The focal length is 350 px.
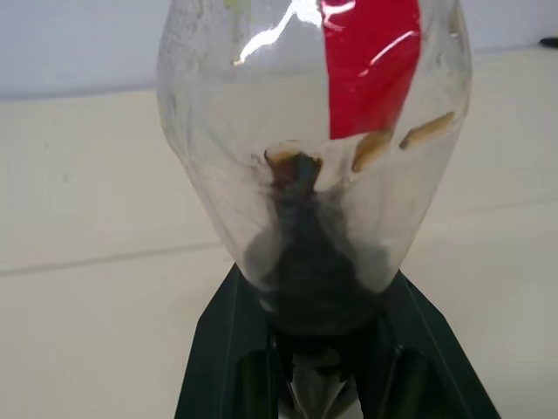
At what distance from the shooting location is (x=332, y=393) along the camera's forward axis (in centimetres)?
7.5

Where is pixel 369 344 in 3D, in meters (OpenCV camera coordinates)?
(0.018, 0.026, 0.068)

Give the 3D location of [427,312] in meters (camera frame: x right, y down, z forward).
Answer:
(0.030, 0.021, 0.069)

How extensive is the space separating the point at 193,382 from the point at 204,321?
0.012 metres

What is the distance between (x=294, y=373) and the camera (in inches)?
2.71

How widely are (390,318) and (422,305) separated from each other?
1.1 cm

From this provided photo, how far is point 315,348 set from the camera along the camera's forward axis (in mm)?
68

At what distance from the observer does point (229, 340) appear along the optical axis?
6.2 cm

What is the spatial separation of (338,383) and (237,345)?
29 millimetres

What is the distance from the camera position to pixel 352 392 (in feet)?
0.266

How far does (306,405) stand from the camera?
0.243 ft

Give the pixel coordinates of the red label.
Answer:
[370, 61]

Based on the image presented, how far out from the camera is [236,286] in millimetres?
72

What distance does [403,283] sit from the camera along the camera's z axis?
76 millimetres
